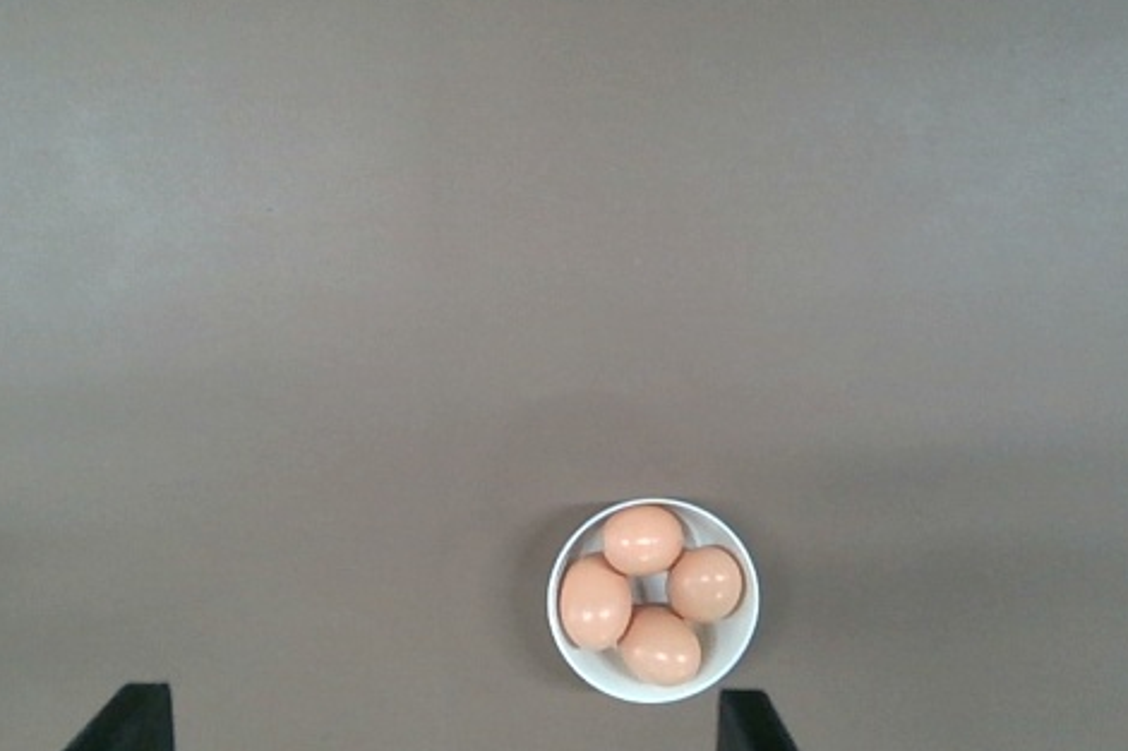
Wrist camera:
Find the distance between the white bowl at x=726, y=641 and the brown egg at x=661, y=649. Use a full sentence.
The distance of the white bowl at x=726, y=641 from the brown egg at x=661, y=649 is about 45 millimeters.
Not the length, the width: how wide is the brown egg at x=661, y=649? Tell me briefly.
Width-wise, the brown egg at x=661, y=649 comes in at 44 millimeters.
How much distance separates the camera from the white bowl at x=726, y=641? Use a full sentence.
Seen from the camera, the white bowl at x=726, y=641 lies at a depth of 537 millimeters.
